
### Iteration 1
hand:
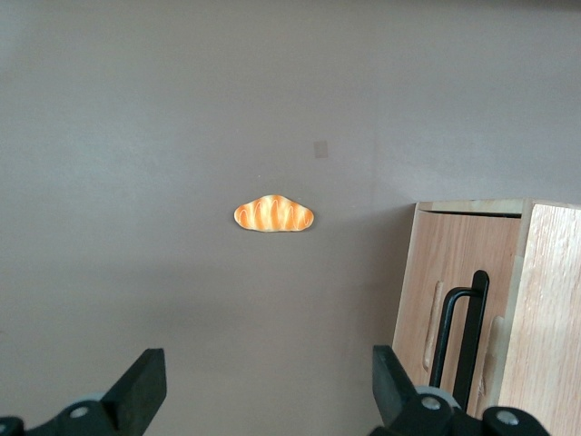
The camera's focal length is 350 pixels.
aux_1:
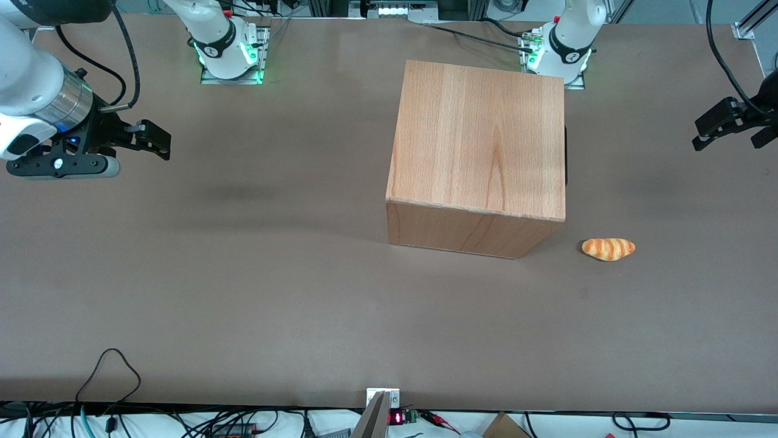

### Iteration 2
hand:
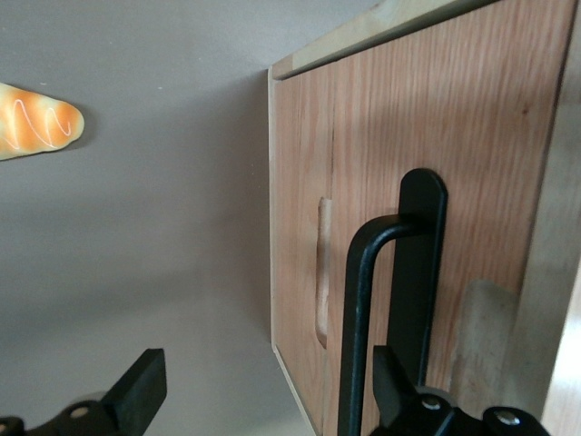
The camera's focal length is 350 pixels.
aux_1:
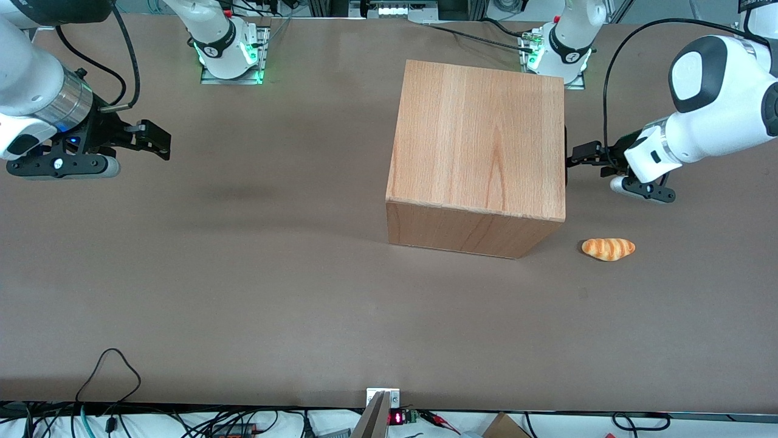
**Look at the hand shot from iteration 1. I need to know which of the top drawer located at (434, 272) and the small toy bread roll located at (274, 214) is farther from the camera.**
the small toy bread roll

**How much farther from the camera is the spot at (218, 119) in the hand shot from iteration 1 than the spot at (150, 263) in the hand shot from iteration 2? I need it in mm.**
245mm

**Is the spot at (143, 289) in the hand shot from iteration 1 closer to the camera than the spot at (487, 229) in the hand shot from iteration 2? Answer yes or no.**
no

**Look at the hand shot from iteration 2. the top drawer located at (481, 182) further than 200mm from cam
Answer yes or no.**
no

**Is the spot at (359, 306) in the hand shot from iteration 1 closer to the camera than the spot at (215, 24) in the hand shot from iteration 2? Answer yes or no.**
no

